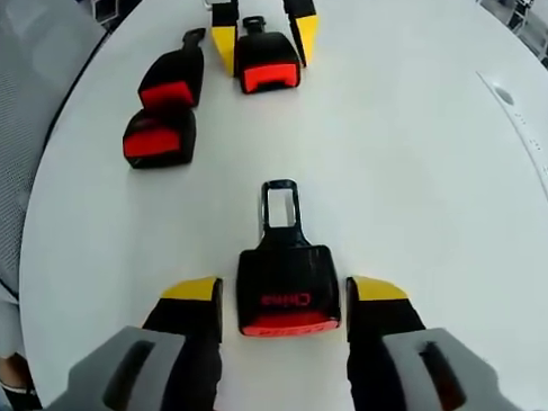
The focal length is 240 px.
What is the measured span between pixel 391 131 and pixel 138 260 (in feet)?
0.704

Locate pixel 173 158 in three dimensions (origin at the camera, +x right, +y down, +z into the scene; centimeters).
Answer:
(-6.7, -3.1, 14.8)

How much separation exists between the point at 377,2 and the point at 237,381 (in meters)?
0.539

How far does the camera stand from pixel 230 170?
0.164m

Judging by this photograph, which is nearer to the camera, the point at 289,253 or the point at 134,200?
the point at 289,253

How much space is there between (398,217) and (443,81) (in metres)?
0.201

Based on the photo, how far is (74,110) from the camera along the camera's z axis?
8.04 inches

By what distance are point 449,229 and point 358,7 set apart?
0.363 metres

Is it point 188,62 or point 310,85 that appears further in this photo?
point 310,85

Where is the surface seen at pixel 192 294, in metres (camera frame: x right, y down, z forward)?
(-0.033, 0.037, 0.090)

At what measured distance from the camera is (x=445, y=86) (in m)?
0.199

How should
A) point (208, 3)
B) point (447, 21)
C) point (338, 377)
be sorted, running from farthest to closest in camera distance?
point (447, 21), point (208, 3), point (338, 377)

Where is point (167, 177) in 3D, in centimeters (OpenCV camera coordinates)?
(-7.9, -1.9, 16.3)

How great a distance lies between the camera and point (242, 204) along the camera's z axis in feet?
0.504

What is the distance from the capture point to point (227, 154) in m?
0.169

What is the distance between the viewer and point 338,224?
147 millimetres

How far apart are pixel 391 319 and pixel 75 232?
0.218 metres

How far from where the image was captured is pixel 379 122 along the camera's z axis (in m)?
0.177

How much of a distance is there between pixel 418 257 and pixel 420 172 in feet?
0.217

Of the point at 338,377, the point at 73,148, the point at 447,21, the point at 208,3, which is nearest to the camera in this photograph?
the point at 338,377

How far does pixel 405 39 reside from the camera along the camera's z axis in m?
0.235

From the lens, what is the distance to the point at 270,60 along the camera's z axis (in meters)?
0.159

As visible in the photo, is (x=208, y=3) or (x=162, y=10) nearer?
(x=208, y=3)
